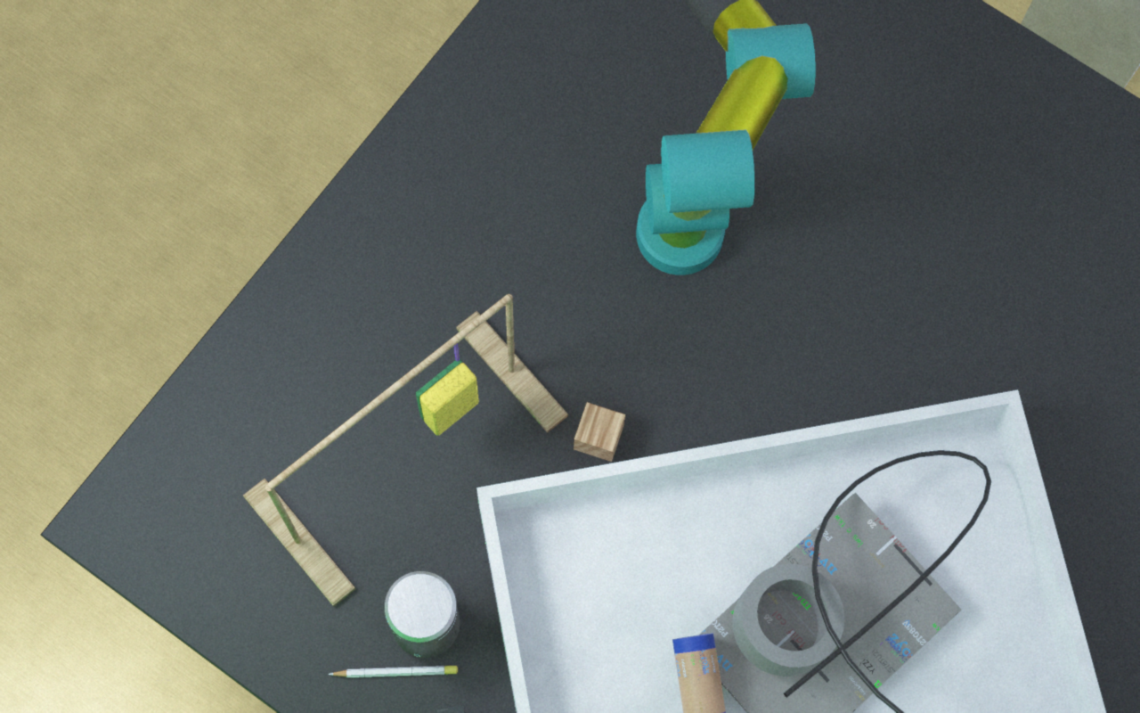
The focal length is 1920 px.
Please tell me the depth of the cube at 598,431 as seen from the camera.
2.1 m
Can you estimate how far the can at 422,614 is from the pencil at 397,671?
0.1 m
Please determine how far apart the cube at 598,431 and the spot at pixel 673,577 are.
0.2 m
